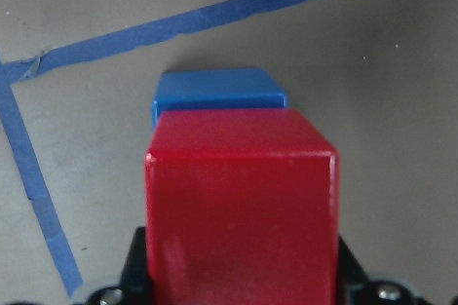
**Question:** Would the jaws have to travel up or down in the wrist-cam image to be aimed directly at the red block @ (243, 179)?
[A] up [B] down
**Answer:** [A] up

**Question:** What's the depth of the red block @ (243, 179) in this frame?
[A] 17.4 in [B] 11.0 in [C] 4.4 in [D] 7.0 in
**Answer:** [C] 4.4 in

